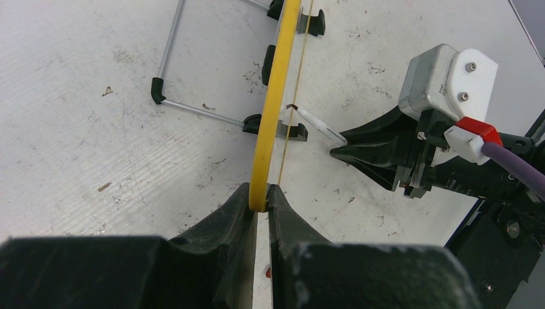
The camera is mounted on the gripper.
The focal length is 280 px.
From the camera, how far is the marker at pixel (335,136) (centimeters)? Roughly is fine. 29
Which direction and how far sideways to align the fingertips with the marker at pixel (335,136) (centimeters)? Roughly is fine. right 7
